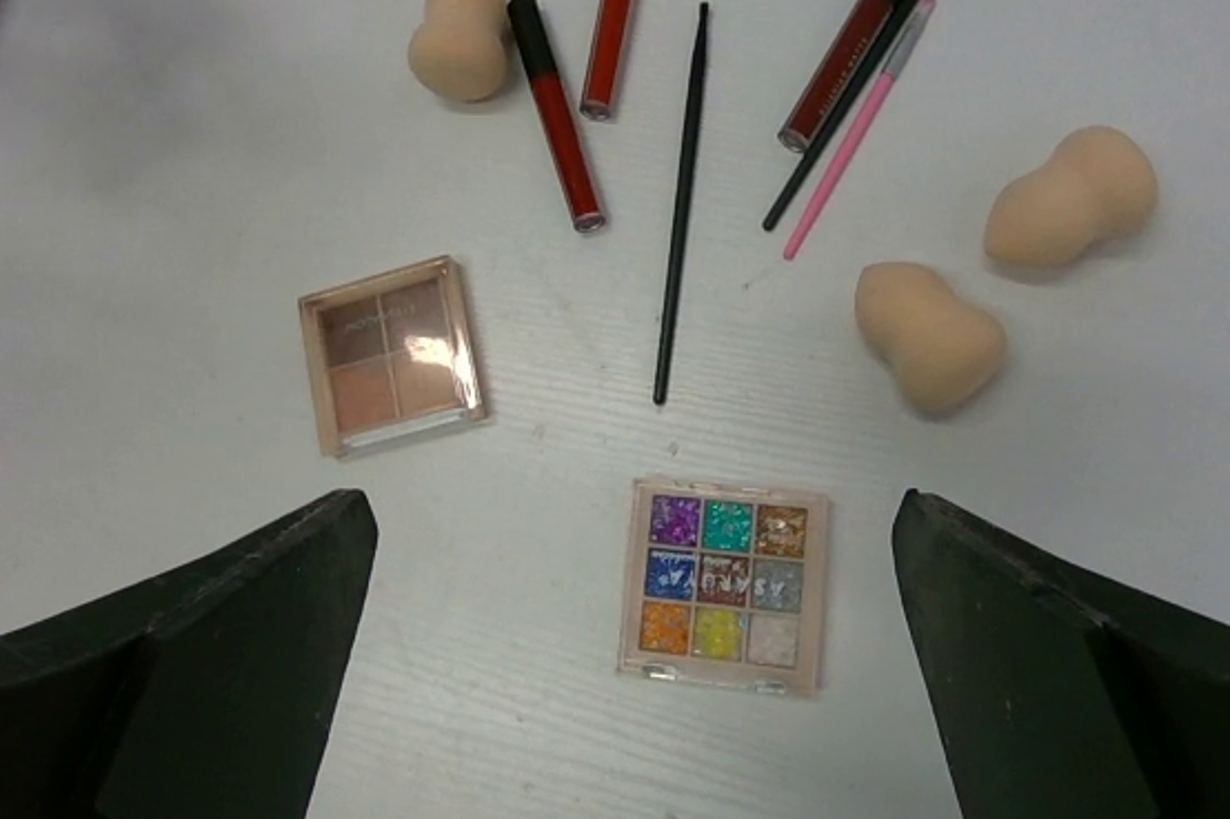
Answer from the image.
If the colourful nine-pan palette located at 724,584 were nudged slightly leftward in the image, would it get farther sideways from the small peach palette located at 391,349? no
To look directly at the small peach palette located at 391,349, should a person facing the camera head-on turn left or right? right
